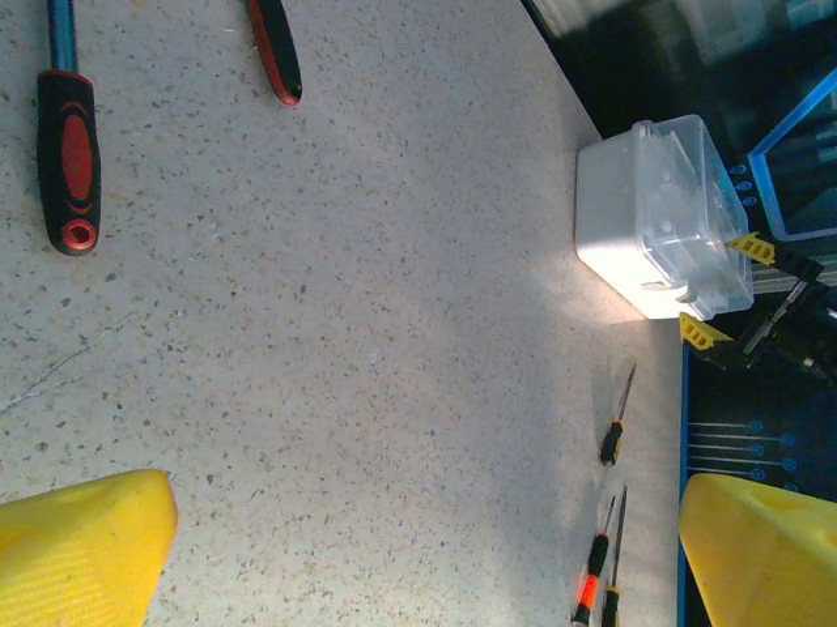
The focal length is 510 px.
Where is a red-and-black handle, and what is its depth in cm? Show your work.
Location: (68, 146)
Endpoints: (64, 73), (73, 255)
Size in pixels = sqrt((73 - 64)^2 + (255 - 73)^2) = 182 px
Actual size: about 6.7 cm
Depth = focal length * actual size / size in pixels = 510 * 6.7 / 182 = 18.8 cm
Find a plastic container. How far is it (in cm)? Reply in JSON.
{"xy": [658, 205], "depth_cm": 50.3}
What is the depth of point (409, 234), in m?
0.347
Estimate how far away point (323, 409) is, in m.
0.277
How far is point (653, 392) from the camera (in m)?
0.701
